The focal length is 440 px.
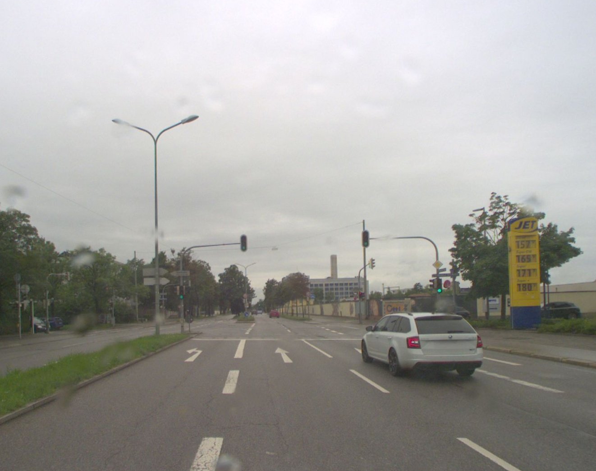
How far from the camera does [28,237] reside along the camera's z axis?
3277cm

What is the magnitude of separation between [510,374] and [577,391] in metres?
2.02

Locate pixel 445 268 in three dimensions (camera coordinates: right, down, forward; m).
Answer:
(8.22, 2.04, 26.75)

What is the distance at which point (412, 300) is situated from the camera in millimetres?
43794

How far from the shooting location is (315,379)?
9.40 meters

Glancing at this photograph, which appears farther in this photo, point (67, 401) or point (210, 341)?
point (210, 341)

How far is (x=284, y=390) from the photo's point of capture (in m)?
8.06

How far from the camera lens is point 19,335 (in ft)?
101

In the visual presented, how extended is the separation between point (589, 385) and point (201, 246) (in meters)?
22.3

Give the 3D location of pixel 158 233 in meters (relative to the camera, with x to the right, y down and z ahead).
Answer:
(-6.70, -0.12, 20.23)

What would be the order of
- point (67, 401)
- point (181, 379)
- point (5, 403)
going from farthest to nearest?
point (181, 379)
point (67, 401)
point (5, 403)

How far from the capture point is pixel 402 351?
9802 mm

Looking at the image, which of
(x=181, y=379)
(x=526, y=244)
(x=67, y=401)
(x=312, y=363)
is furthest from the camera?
(x=526, y=244)

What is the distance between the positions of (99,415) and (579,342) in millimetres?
16758

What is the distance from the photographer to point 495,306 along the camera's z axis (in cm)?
4503

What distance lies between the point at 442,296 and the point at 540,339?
26.4 metres

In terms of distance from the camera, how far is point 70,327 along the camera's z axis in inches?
2000

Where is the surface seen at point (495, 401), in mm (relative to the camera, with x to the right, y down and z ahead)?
(3304, 2814, 7677)

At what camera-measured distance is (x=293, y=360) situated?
12955mm

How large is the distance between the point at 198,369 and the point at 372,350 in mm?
4802

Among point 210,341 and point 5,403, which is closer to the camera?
point 5,403

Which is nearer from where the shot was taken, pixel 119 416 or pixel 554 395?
pixel 119 416

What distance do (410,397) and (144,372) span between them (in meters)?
6.33
